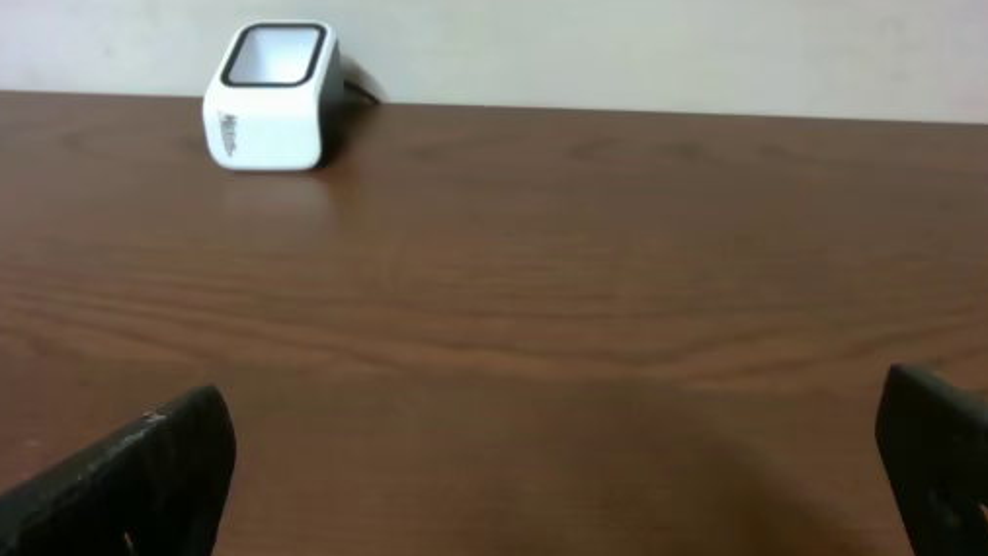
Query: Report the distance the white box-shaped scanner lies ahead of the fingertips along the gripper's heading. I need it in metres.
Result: about 0.394 m
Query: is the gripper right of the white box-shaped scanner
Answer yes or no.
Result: yes
